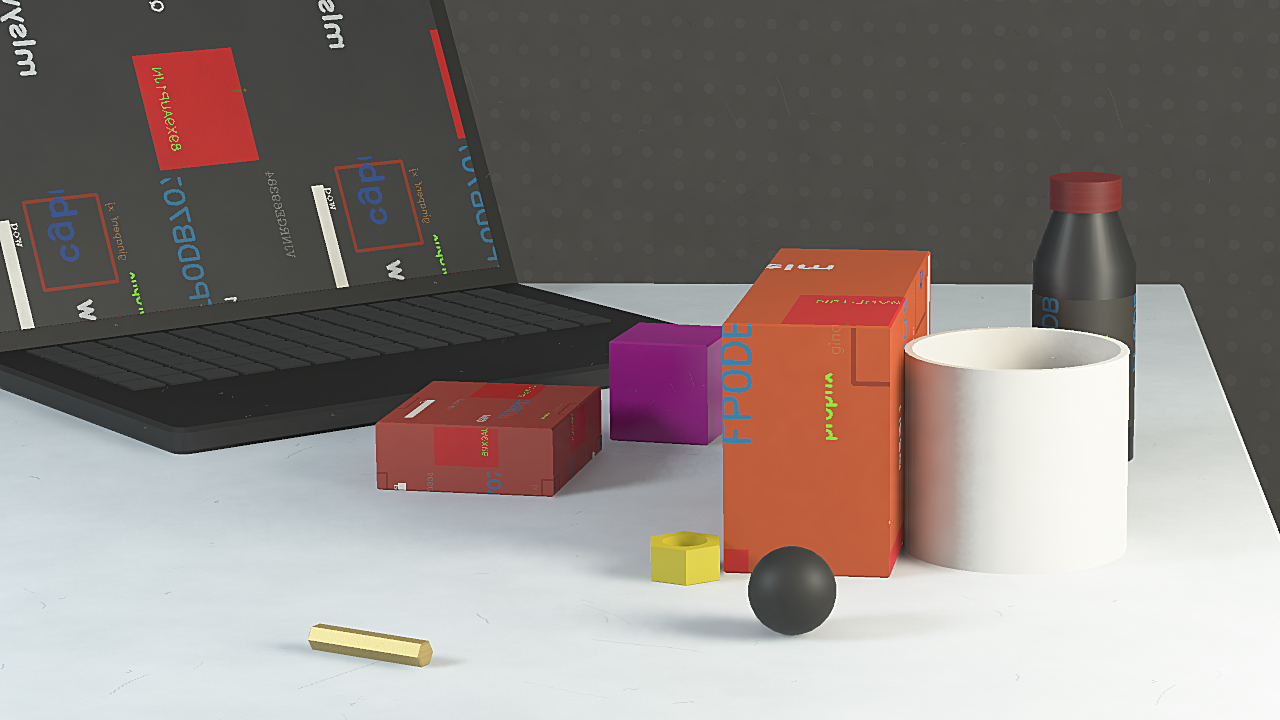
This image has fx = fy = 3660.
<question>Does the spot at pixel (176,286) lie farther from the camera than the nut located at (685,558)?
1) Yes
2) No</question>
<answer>1</answer>
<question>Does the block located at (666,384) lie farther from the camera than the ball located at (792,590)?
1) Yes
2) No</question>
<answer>1</answer>
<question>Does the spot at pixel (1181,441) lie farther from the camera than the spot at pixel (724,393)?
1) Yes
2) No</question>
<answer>1</answer>
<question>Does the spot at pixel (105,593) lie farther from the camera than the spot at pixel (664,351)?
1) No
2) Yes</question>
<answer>1</answer>
